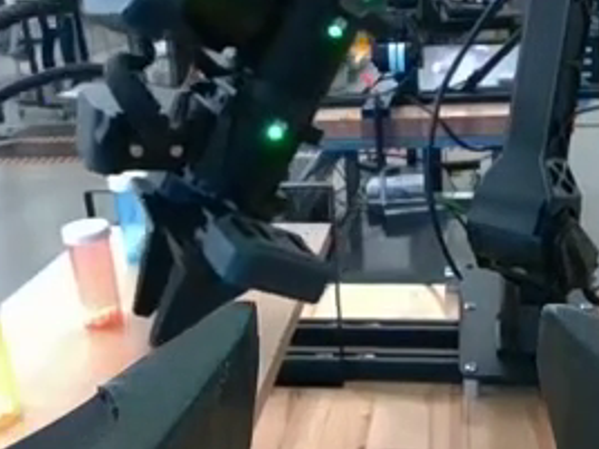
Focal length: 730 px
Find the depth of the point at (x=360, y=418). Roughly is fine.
About 563 millimetres
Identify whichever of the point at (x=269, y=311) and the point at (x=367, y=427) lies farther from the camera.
The point at (x=367, y=427)
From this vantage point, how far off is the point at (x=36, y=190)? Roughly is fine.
About 3983 millimetres
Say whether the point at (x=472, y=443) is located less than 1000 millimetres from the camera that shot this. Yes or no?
Yes
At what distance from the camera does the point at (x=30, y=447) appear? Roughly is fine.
About 65 millimetres
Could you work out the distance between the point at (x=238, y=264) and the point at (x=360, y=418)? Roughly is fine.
About 275 millimetres
